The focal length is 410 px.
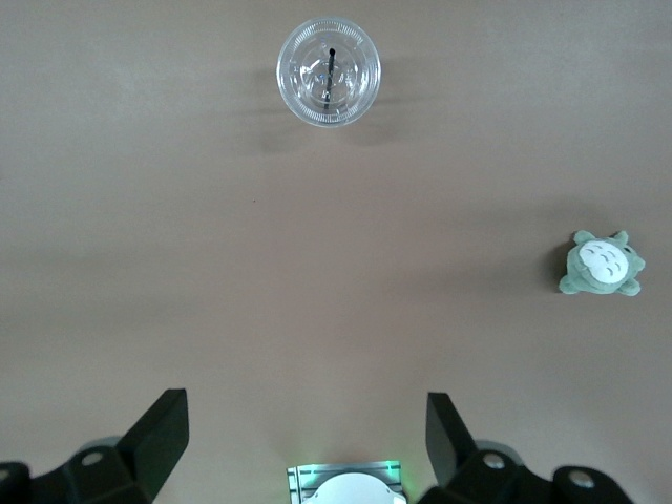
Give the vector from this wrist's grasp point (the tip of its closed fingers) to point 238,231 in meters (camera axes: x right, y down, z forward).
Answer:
(-0.130, -0.091, 0.411)

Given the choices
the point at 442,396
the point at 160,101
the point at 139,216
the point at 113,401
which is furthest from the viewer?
the point at 113,401

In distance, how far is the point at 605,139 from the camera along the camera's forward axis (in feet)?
1.785

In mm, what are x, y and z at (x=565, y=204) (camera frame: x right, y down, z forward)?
(320, -70, 570)

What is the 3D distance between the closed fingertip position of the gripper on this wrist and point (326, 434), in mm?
574

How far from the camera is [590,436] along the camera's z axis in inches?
27.25

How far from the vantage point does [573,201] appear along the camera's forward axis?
56.9cm

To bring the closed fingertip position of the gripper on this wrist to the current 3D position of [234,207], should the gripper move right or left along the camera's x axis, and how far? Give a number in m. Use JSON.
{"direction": "left", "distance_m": 0.134}

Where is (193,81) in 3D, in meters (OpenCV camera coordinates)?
(-0.185, -0.220, 0.515)

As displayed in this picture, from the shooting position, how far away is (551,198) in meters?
0.567

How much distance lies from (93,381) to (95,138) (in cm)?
38.1

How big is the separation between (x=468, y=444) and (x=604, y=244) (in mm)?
537

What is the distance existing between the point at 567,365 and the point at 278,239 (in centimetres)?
50.1

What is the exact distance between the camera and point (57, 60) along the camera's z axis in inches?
19.90

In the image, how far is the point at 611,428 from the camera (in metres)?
0.688

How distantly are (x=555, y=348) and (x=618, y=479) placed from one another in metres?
0.310

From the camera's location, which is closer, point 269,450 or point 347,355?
point 347,355

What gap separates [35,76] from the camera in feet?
1.676

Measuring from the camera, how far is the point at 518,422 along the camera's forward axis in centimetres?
68.1

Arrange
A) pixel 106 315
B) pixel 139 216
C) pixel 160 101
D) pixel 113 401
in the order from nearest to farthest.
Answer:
pixel 160 101
pixel 139 216
pixel 106 315
pixel 113 401

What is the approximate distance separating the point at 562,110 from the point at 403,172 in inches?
8.75

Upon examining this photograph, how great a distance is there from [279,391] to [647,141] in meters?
0.645

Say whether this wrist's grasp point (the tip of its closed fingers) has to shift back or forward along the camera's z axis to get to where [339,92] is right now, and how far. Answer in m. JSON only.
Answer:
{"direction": "forward", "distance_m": 0.237}

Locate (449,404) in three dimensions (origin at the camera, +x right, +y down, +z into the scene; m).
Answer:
(0.037, 0.050, 0.134)

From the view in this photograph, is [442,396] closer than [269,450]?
Yes

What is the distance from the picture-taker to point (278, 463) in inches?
27.59

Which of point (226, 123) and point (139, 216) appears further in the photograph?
point (139, 216)
